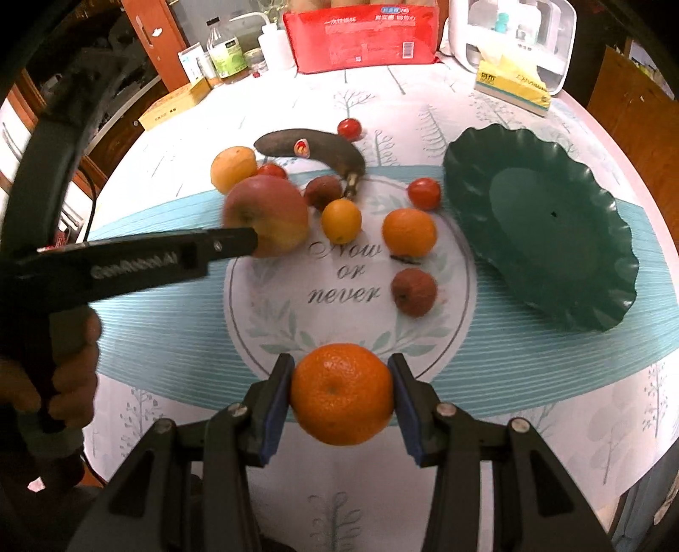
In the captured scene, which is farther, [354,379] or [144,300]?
[144,300]

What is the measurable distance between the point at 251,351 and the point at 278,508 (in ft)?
0.40

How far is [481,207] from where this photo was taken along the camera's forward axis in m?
0.19

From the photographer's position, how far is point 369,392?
0.09 m

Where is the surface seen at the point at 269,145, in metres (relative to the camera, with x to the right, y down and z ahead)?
(-0.079, -0.164, 0.248)

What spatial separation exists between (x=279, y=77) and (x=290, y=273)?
479 mm

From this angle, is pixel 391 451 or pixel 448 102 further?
pixel 448 102

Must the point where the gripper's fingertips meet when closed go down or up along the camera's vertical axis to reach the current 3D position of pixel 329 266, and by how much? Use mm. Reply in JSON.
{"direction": "up", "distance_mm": 57}

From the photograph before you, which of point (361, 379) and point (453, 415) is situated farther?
point (361, 379)

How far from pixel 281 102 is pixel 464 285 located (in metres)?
0.39

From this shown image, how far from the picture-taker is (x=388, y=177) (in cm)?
23.0

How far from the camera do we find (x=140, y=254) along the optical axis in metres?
0.07

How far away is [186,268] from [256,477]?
156 mm

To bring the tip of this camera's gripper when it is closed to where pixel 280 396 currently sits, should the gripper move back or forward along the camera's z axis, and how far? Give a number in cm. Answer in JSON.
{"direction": "back", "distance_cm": 4.2}

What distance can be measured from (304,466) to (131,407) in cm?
18.5

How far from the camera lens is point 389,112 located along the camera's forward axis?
0.28 metres

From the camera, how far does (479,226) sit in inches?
6.85

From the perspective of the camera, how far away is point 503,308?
0.553ft

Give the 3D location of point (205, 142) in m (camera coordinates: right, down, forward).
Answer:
(-0.214, -0.238, 0.319)

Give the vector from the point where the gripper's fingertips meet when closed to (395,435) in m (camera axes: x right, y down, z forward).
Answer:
(0.035, 0.057, 0.019)

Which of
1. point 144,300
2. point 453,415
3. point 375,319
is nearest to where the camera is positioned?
point 453,415

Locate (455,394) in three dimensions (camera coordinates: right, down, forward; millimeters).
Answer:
(78, 68, 152)

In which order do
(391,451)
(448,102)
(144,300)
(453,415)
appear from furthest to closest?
(448,102), (144,300), (391,451), (453,415)

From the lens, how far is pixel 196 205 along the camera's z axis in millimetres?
258

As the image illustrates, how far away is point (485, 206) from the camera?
0.20 metres

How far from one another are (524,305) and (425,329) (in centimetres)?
8.7

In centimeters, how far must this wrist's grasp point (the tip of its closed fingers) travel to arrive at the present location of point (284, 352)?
6.6
